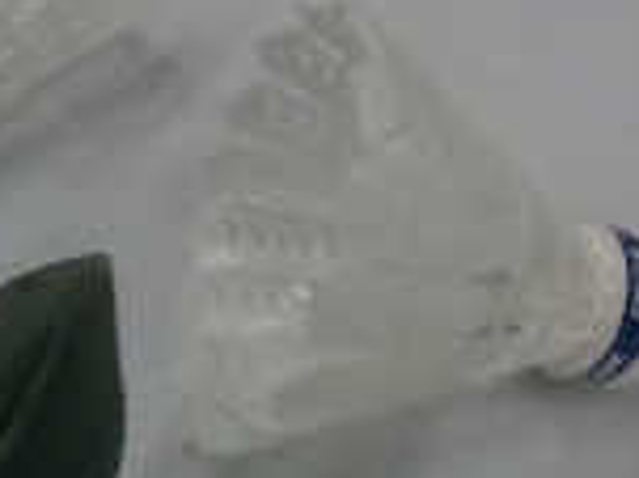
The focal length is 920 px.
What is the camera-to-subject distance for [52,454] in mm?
79

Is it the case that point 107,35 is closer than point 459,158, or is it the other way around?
point 459,158

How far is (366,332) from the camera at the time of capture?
11.0 centimetres

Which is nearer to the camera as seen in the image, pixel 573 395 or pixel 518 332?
pixel 518 332

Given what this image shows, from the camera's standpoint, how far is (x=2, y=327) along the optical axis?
81 millimetres

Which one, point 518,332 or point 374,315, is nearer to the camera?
point 374,315

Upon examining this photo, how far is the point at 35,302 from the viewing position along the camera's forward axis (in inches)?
3.38

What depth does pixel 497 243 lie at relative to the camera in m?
0.12

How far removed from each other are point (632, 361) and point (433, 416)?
3.2 centimetres

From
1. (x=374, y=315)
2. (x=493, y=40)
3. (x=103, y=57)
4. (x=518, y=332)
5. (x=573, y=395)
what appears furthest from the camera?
(x=493, y=40)

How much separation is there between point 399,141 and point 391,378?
33mm

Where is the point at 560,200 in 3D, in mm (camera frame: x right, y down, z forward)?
(48, -7, 181)

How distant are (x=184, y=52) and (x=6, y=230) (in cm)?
5.3

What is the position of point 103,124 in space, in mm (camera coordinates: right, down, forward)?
(-39, -21, 168)

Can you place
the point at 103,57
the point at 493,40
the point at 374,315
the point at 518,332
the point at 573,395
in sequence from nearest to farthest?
the point at 374,315, the point at 518,332, the point at 573,395, the point at 103,57, the point at 493,40

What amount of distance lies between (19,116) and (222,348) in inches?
2.28

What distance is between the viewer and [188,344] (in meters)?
0.15

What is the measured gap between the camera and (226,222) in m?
0.16

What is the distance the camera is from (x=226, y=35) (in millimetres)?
188

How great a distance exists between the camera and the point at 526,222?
0.13 meters

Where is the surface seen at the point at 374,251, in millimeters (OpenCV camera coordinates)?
(6, 1, 105)

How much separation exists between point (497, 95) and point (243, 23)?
0.06m

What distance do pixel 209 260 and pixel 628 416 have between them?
7.6 centimetres
